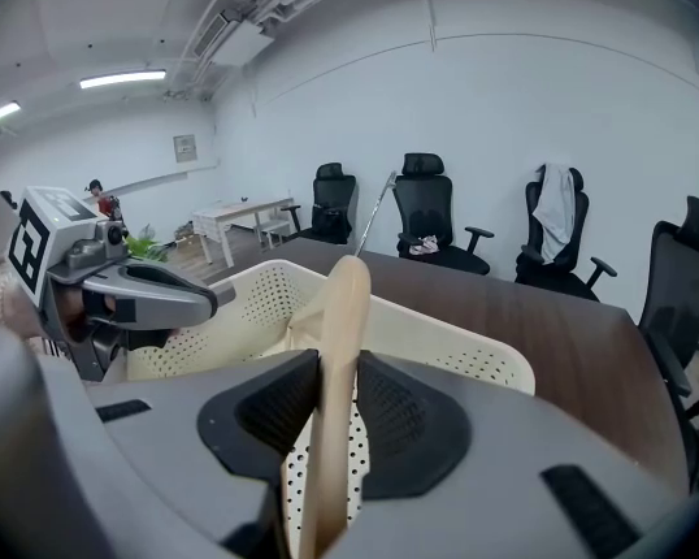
**What is the depth value of the point at (422, 112)?**
1.22 m.

**I want the one farther from the camera, the point at (302, 286) or the point at (172, 245).**
The point at (172, 245).

**Please determine how far apart the point at (172, 245) and the point at (339, 339) are.**
4.98 m.

**In this image, which is closer: the point at (339, 339) or the point at (387, 159)?**
The point at (339, 339).

